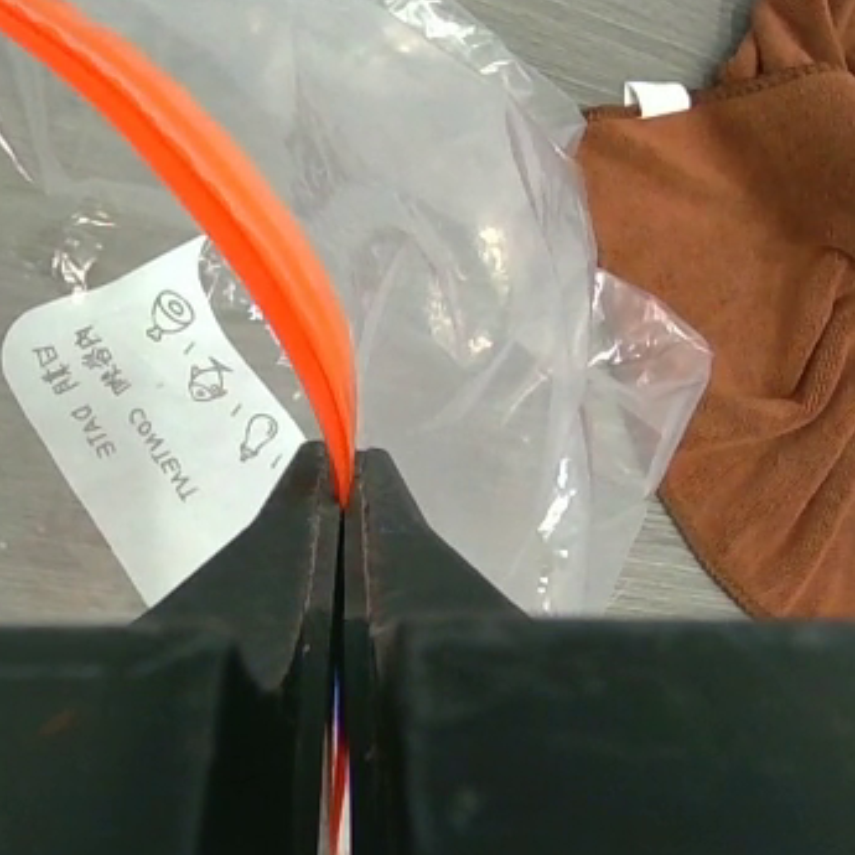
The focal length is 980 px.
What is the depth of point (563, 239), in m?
0.367
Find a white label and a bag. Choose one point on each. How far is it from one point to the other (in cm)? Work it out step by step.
White label: pixel (167, 437), depth ~ 31.6 cm
Bag: pixel (152, 209), depth ~ 32.4 cm
Offset in the image plane ~ 7.5 cm
Depth offset = 32.4 - 31.6 = 0.8 cm
Straight-line distance = sqrt(offset in the image plane**2 + depth offset**2) = sqrt(7.5**2 + 0.8**2) = 7.5 cm
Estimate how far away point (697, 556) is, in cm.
37.9
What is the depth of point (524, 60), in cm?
38.0
